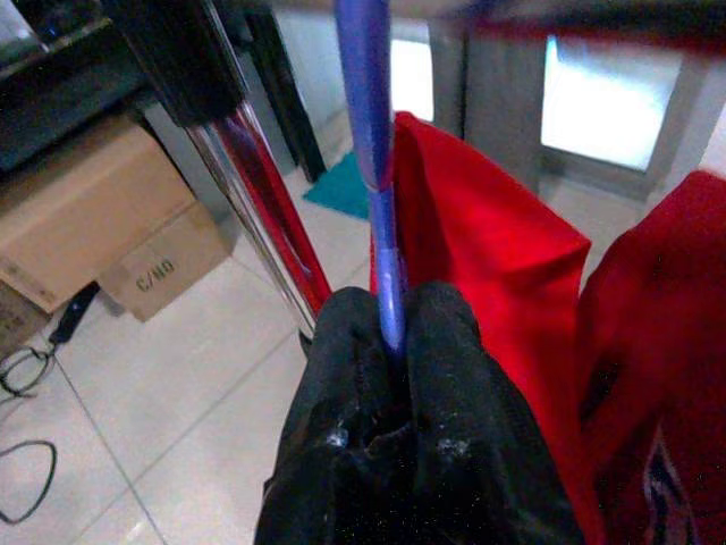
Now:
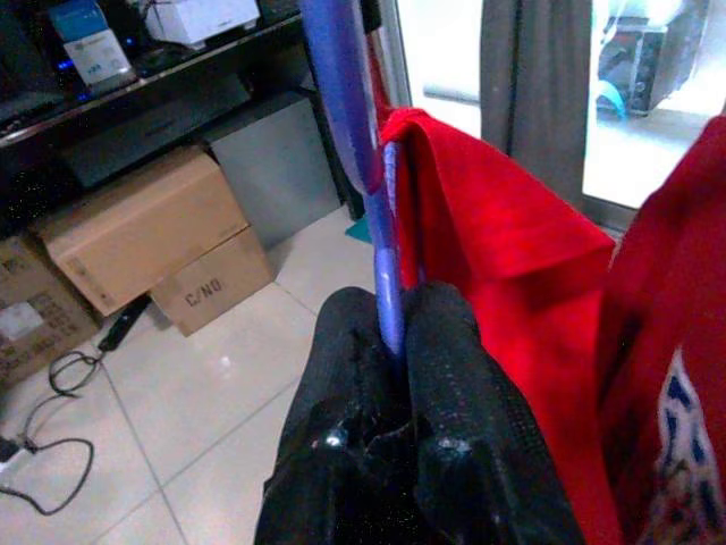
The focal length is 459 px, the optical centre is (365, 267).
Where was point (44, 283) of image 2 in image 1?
out of view
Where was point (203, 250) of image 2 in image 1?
[148, 232]
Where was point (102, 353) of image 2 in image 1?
[54, 347]
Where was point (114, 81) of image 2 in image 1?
[13, 48]
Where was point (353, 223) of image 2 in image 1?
[310, 186]
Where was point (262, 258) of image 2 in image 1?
[215, 233]
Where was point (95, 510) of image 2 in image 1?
[65, 513]
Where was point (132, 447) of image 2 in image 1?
[97, 445]
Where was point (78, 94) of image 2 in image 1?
out of view
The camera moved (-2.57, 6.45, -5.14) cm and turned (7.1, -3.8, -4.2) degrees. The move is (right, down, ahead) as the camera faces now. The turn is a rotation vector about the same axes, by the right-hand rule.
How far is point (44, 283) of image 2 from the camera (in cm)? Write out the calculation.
Same point in image 1: out of view, so can't triangulate
Depth by eye: about 128.8 cm
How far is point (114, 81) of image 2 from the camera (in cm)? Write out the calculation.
Same point in image 1: (13, 48)
Lens distortion: small
Without the rotation = (13, 48) rotated by (-7.1, 3.8, 4.2) degrees = (88, 101)
Parallax in x = 88 - 114 = -26 px
Pixels from centre = 88 - 365 = -277 px
Depth = (focal length * move right - pixels from centre * move ahead) / parallax = (459 * (-2.57) - (-277) * (-5.14)) / (-26) = (-1179.63 - 1423.78) / (-26) = -2603.41 / (-26) = 100.1 cm
